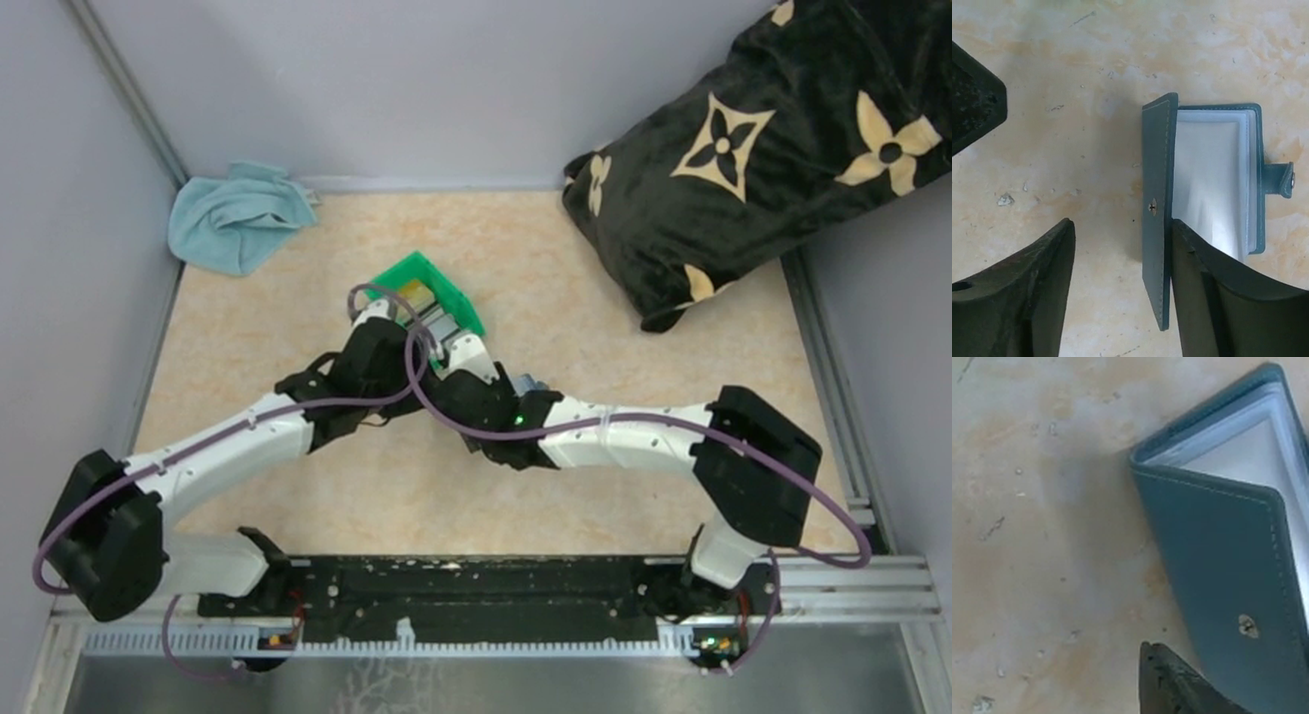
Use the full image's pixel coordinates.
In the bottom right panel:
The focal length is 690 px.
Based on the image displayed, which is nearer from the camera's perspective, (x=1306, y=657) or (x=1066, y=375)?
(x=1306, y=657)

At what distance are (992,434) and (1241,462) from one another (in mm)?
100

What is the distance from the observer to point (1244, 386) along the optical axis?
281 millimetres

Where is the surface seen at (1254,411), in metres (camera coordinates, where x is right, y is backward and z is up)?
(0.046, -0.276, 0.047)

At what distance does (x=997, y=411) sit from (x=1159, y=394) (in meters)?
0.066

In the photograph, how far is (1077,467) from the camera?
0.812ft

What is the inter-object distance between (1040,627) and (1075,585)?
0.020 m

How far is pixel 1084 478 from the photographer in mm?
250

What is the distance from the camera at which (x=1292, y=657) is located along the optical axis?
0.717ft

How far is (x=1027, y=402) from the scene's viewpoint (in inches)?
9.18

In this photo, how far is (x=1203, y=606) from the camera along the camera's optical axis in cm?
25.7

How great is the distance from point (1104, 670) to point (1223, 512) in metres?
0.086

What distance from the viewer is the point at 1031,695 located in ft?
0.821

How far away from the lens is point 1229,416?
271mm

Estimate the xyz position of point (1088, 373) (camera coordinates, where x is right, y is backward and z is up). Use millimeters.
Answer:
(-16, -245, 56)

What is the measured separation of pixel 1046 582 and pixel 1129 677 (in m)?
0.057

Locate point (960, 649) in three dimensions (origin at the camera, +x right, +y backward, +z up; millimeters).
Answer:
(-59, -232, -40)

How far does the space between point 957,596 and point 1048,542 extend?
38mm

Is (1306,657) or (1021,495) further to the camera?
(1021,495)

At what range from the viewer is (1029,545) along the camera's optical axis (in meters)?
0.241
